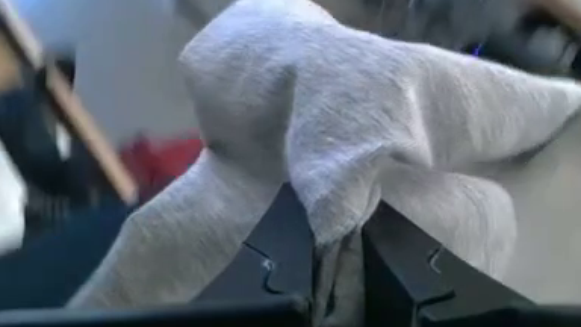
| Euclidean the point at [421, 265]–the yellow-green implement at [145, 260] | not in frame |
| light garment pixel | [329, 205] |
